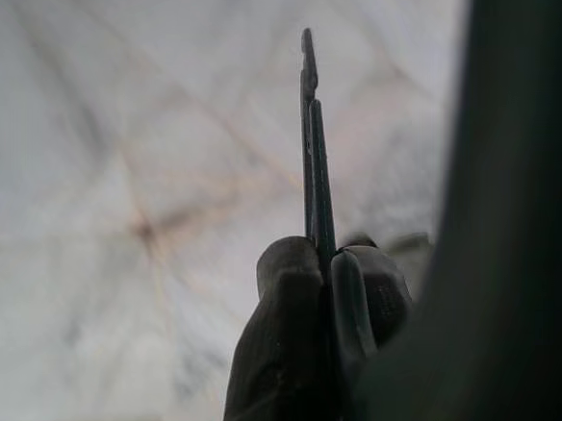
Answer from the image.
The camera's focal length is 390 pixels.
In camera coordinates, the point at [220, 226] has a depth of 0.662 meters.
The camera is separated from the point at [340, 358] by 0.063 meters.
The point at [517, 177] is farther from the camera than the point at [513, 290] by 0.023 meters.
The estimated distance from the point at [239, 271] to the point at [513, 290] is 0.613 meters.
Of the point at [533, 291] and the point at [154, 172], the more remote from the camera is the point at [154, 172].
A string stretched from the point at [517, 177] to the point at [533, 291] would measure 0.035 meters.
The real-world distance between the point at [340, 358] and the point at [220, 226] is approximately 0.609 meters.
